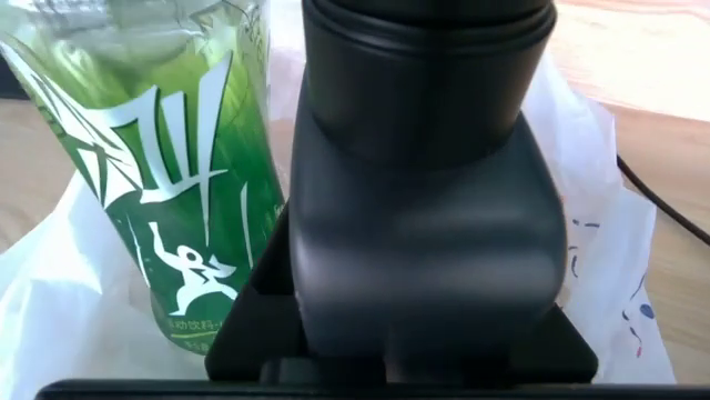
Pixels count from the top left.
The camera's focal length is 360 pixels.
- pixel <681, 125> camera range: 14.0 inches
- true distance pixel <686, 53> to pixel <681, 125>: 2.7 inches
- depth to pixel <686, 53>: 12.9 inches
